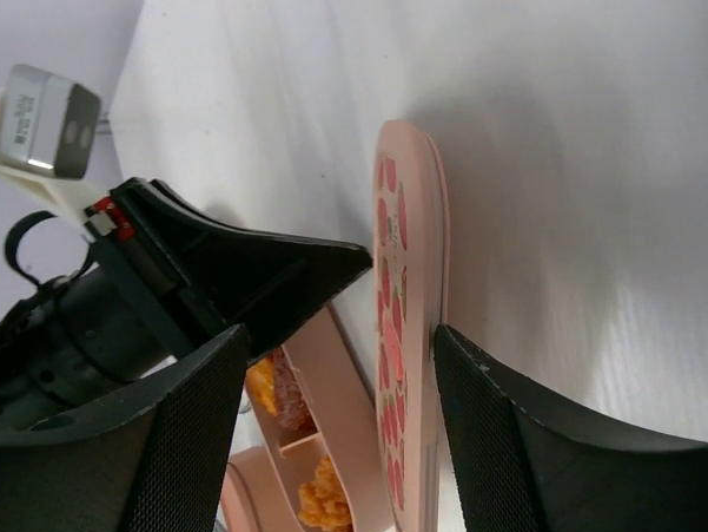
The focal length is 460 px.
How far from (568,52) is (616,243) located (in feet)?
0.205

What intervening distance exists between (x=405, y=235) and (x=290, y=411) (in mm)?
201

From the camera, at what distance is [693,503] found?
4.4cm

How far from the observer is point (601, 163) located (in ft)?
0.475

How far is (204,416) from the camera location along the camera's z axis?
103 millimetres

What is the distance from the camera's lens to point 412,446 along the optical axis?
16.3cm

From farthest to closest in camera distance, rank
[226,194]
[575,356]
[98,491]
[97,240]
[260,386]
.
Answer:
1. [226,194]
2. [260,386]
3. [97,240]
4. [575,356]
5. [98,491]

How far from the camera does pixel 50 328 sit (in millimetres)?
204

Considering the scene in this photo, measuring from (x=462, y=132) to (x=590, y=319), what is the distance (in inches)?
3.40

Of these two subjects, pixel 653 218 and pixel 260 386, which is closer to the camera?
pixel 653 218

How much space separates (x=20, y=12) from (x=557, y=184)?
0.585 meters

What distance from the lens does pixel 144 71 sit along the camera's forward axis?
0.559 metres

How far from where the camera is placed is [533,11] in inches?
6.01

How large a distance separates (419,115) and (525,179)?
0.061 metres

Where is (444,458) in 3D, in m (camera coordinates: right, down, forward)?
(0.046, 0.098, 0.234)

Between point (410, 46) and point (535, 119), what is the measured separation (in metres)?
0.071

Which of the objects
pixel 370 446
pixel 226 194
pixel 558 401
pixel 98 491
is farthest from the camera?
pixel 226 194

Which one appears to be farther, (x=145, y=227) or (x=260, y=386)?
(x=260, y=386)

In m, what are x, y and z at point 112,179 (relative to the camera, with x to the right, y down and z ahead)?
(-0.448, -0.159, 0.846)

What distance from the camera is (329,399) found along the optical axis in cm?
26.8

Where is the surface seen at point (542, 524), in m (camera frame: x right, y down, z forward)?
(0.029, 0.039, 0.069)

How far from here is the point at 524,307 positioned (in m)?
0.179

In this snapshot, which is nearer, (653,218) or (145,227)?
(653,218)
